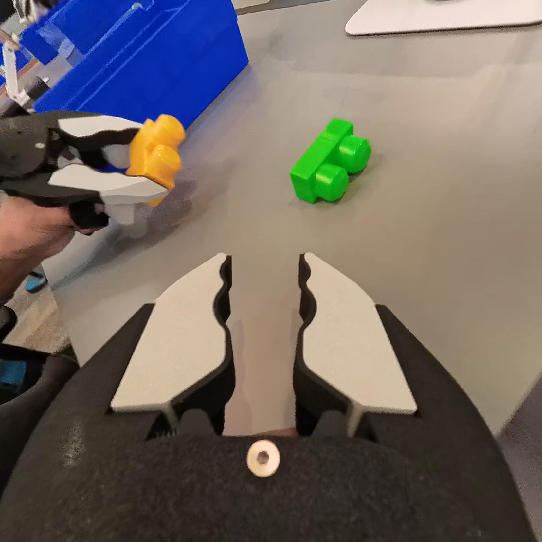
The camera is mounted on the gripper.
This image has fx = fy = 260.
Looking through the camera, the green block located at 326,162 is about 0.216 meters away.
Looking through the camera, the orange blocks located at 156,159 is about 0.242 meters away.
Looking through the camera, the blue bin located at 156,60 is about 0.325 meters away.
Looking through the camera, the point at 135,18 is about 0.449 meters away.
